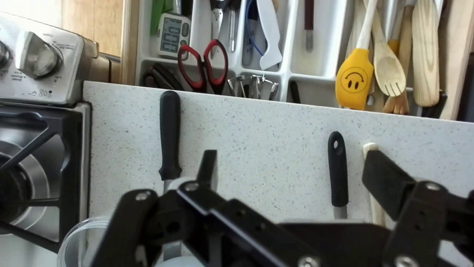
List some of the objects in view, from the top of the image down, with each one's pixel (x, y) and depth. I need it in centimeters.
- digital kitchen timer: [173, 30], 52.8 cm
- wooden spoon: [425, 41], 53.0 cm
- white plastic utensil: [272, 56], 53.5 cm
- white utensil tray: [314, 72], 56.0 cm
- yellow smiley spatula: [354, 77], 51.5 cm
- wooden spoon: [390, 77], 51.9 cm
- red scissors: [217, 84], 51.5 cm
- black handled utensil: [293, 87], 54.7 cm
- wooden spoon: [399, 104], 52.7 cm
- black handled utensil: [435, 111], 53.2 cm
- gas stove: [45, 123], 38.3 cm
- black handled utensil: [337, 157], 42.1 cm
- black handled utensil: [170, 170], 40.8 cm
- clear plastic container: [78, 248], 39.3 cm

